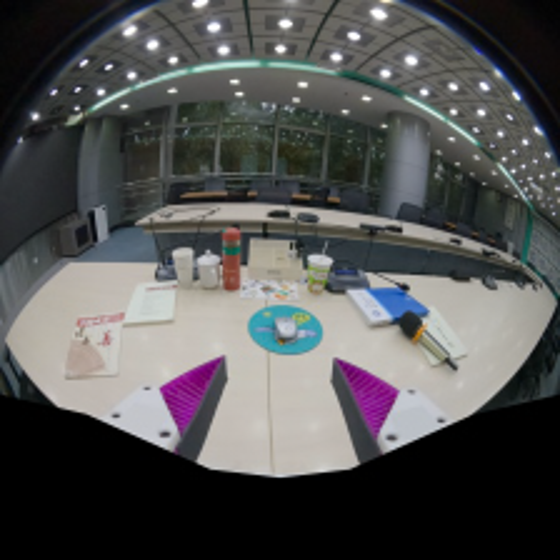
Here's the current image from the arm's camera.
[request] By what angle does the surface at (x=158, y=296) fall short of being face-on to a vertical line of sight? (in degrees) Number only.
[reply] 0
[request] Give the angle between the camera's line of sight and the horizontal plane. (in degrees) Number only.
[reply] 28
